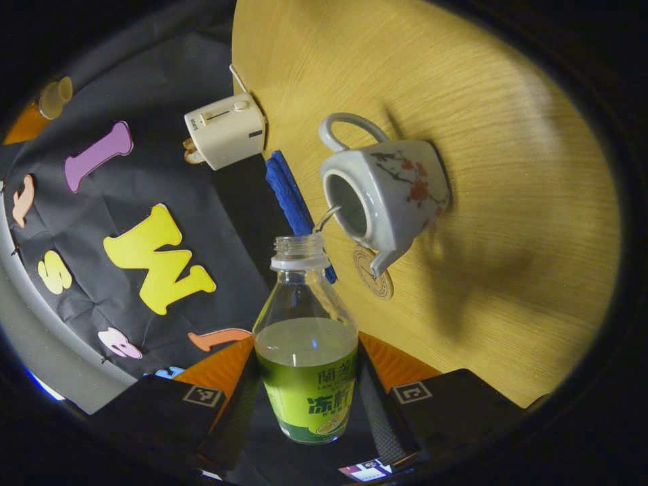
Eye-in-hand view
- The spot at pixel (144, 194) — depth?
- Approx. 45.4 cm
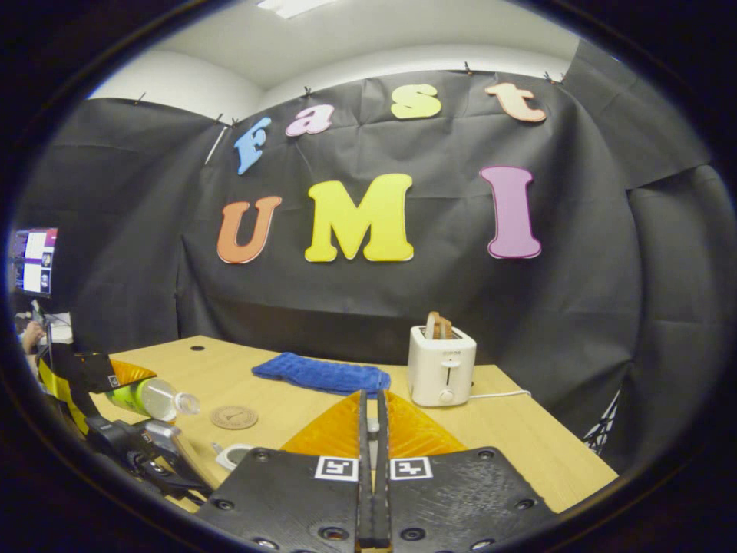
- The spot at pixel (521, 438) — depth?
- Approx. 24.9 cm
